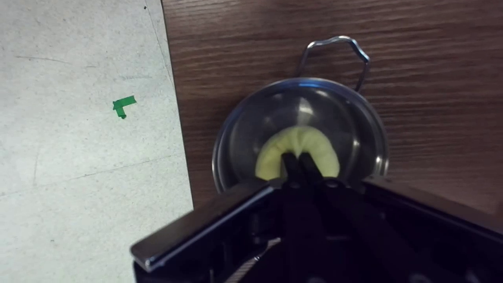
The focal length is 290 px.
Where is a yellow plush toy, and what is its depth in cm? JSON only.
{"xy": [297, 138], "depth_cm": 16.4}
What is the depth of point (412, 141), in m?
0.18
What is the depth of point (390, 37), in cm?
16.6
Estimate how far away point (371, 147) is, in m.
0.17
